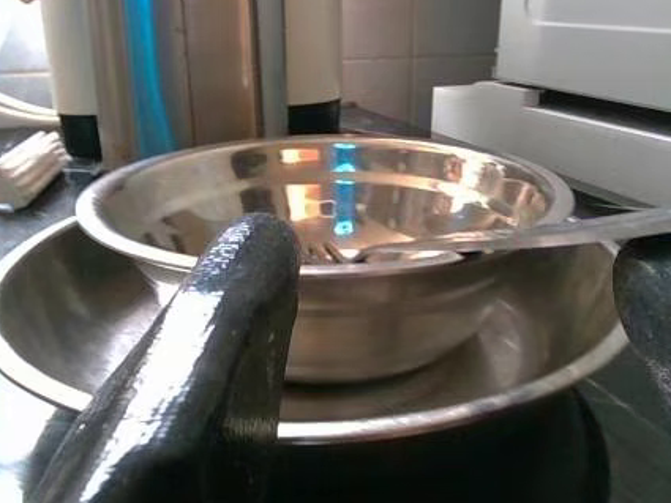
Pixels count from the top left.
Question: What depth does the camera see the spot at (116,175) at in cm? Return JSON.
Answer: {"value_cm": 20.6}

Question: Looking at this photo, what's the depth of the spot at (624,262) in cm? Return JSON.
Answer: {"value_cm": 8.9}

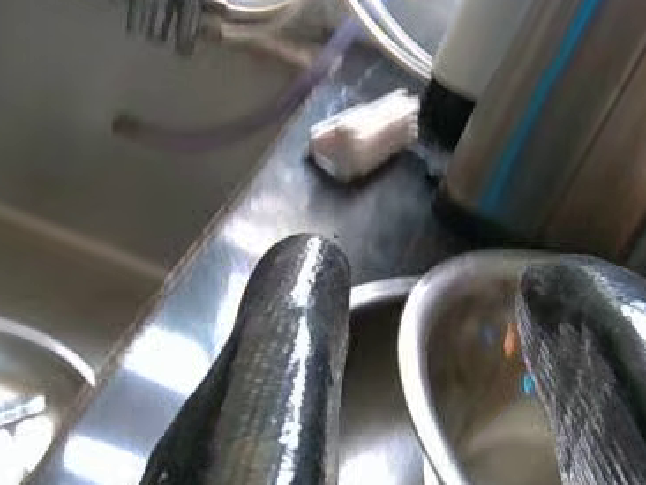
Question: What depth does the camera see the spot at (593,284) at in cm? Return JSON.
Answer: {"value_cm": 8.1}

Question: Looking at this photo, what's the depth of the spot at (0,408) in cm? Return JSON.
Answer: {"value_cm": 43.4}

